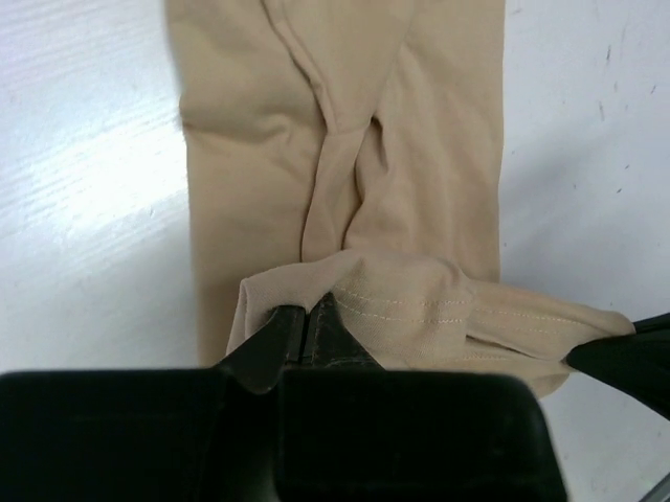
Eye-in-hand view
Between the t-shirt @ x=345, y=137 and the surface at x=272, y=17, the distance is 2.9 in.
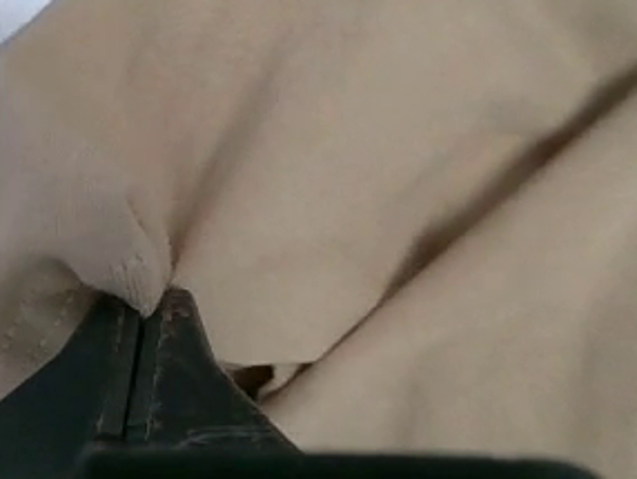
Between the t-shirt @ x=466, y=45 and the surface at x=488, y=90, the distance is 0.4 in.
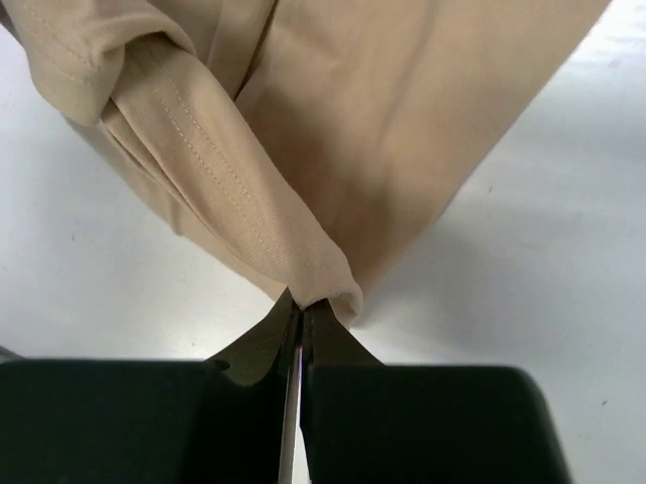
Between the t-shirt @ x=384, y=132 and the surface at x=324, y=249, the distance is 3.7 in.
